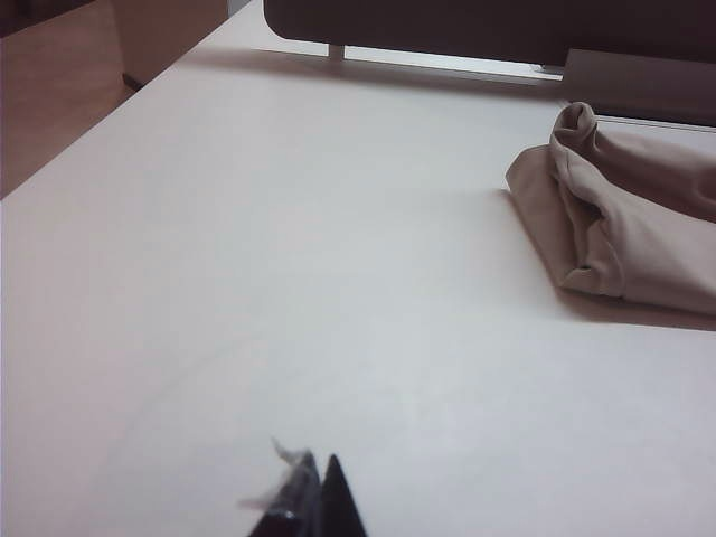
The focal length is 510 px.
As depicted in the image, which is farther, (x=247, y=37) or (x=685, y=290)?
(x=247, y=37)

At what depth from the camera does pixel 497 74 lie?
732 millimetres

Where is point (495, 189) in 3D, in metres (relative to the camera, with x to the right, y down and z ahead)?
(0.112, -0.071, 0.448)

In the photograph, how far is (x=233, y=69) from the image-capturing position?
0.66m

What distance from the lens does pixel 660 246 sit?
1.049 feet

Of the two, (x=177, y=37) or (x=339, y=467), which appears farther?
(x=177, y=37)

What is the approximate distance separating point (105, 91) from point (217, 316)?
2.78 meters

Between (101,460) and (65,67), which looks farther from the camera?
(65,67)

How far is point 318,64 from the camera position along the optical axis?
70.7 cm

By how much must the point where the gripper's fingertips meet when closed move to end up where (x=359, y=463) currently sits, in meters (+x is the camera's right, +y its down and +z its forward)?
(0.006, 0.048, 0.132)

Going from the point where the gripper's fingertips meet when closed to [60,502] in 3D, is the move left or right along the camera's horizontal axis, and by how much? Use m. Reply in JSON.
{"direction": "left", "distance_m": 0.114}

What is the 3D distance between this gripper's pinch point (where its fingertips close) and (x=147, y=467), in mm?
157

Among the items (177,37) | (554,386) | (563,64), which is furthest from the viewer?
(177,37)

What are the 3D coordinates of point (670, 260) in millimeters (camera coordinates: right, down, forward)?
(188, -6, 317)

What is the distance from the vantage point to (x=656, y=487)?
228 mm

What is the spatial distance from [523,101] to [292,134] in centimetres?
31.2

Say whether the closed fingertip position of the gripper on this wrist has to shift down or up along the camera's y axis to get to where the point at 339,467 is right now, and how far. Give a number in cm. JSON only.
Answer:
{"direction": "down", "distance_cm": 4.9}

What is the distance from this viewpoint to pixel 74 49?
3.11 meters

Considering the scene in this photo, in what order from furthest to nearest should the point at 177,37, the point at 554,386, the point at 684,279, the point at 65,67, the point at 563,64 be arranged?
the point at 65,67, the point at 177,37, the point at 563,64, the point at 684,279, the point at 554,386

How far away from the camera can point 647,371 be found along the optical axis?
0.931 ft

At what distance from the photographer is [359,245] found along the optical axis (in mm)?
363

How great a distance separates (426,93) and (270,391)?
0.49 metres

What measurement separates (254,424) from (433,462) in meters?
0.09

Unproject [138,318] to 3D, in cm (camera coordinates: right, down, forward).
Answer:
(-13.0, 2.8, 29.0)

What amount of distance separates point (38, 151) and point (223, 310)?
2.18 meters

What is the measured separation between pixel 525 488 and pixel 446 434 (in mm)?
40

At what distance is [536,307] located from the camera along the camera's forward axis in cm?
32.2
